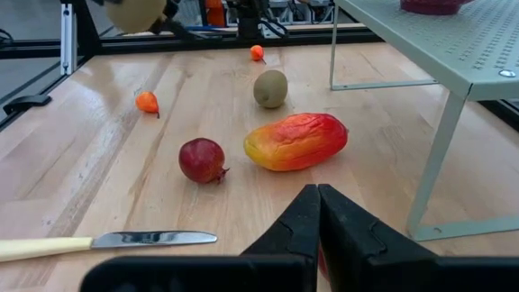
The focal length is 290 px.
Input: A time-of-flight sensor at the camera times light round trips. Which gives the longer round trip: the small orange fruit seen at (147, 103) or the knife seen at (14, 249)?
Output: the small orange fruit
Input: Relative to the small orange fruit seen at (147, 103), does the knife seen at (14, 249) belong to the foreground or the background of the shot?
Output: the foreground
Input: If a laser dot intended for the small orange fruit seen at (147, 103) fell on the knife seen at (14, 249), would the dot be off to the right or left of where it should be?
Output: left
Input: Which half of the photo would a careless crop have to discard to lose the knife seen at (14, 249), left or right?
Output: left
